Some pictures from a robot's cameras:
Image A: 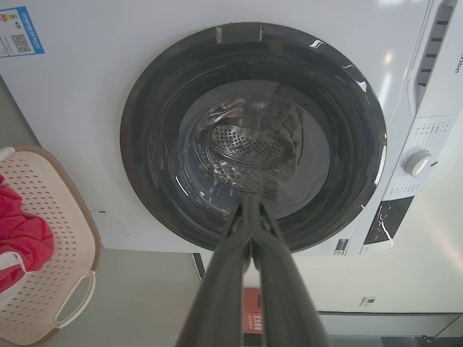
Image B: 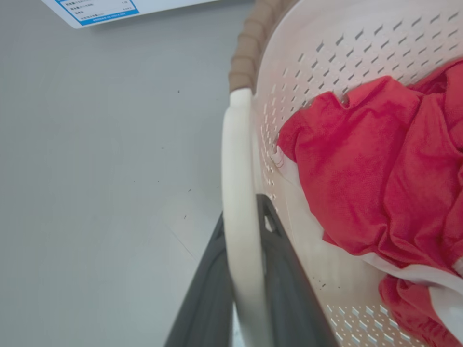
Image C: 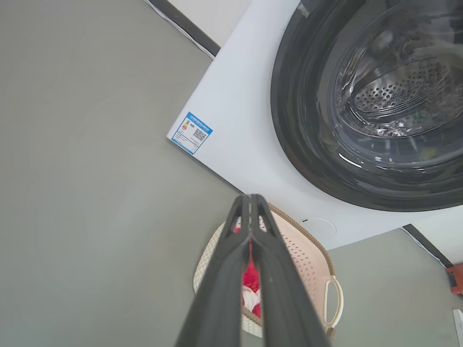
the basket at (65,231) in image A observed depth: 0.524 m
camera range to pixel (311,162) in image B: 0.193 m
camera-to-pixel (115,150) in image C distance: 0.602 m
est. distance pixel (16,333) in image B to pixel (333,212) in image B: 0.344 m
